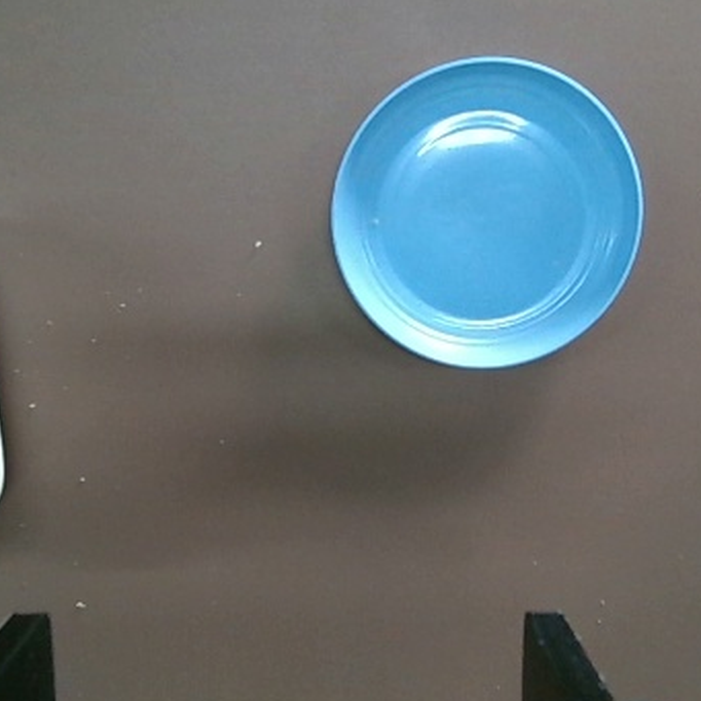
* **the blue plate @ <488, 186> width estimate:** 7.7 inches
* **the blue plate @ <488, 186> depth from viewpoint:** 20.6 inches
